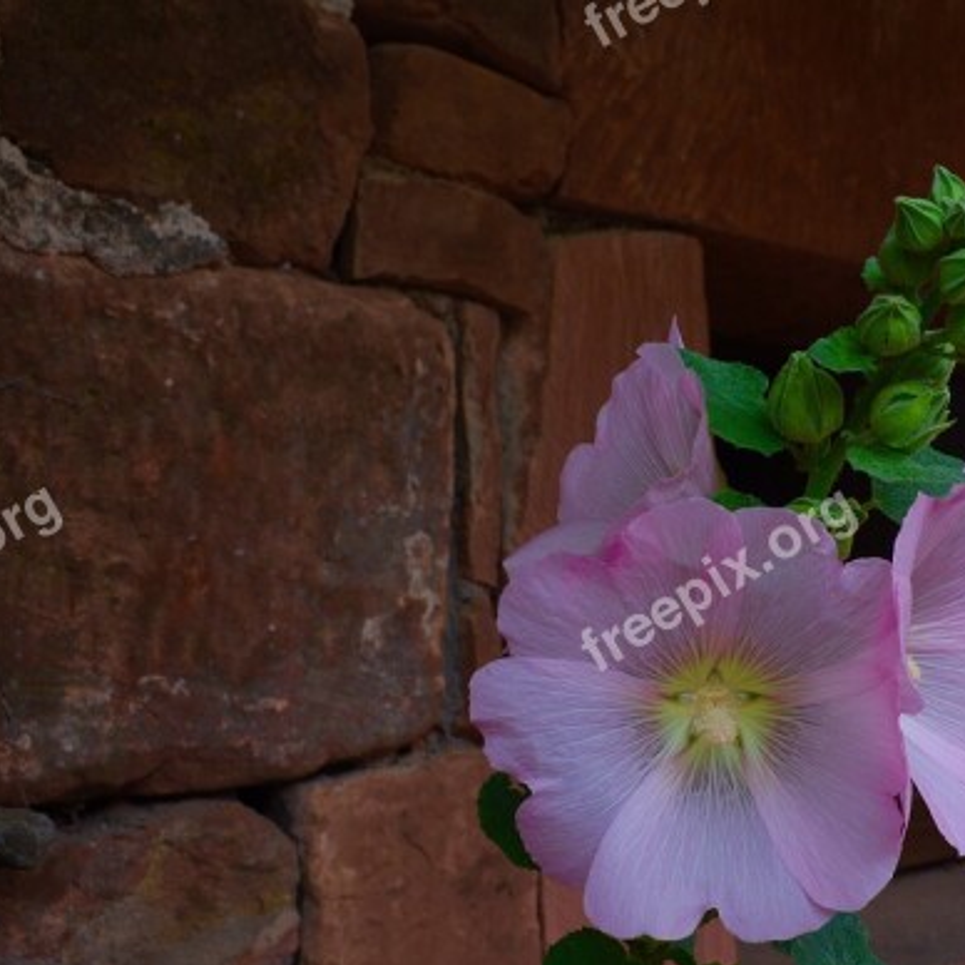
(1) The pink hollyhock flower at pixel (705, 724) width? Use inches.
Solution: Maybe 3.7 inches.
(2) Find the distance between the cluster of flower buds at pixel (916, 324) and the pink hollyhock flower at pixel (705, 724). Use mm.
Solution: Estimated: 102 millimetres.
